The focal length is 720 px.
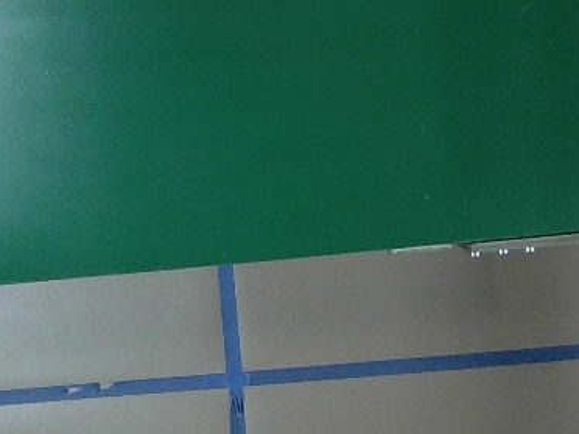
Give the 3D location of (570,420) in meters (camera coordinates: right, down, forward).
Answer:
(0.178, 0.130, 0.487)

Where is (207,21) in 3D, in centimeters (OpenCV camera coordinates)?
(-4.1, -9.9, 36.1)

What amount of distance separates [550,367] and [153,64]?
12.32 inches

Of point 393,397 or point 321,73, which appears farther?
point 393,397

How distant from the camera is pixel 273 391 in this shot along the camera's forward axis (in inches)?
18.56

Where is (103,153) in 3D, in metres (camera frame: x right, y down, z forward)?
(-0.097, -0.033, 0.369)

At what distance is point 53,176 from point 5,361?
158mm

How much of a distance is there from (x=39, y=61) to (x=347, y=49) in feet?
0.517

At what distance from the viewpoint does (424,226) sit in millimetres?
385

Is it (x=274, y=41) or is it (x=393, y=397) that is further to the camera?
(x=393, y=397)

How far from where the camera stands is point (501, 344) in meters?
0.475

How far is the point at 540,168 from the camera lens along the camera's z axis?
15.18 inches

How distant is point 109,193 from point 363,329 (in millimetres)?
189

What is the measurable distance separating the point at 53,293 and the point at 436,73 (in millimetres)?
266

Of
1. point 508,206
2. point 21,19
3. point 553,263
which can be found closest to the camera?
point 21,19

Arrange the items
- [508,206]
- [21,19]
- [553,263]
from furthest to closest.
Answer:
1. [553,263]
2. [508,206]
3. [21,19]

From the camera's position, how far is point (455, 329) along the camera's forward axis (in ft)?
1.546

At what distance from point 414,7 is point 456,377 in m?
0.238

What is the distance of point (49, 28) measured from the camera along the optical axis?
357 mm

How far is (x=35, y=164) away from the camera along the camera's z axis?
1.204 feet

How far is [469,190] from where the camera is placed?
1.262 feet

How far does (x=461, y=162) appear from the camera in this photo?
382mm

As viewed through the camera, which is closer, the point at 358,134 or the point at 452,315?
the point at 358,134
